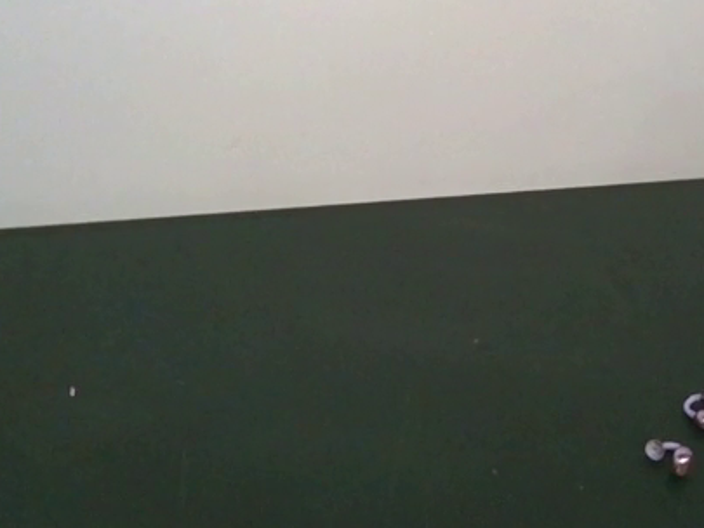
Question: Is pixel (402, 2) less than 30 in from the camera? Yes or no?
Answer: Yes.

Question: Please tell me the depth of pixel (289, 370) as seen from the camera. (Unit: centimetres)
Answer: 52.5

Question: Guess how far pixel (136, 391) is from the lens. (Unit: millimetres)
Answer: 513

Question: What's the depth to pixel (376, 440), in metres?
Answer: 0.477

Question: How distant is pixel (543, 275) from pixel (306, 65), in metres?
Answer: 0.261

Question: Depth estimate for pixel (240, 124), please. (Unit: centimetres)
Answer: 65.3

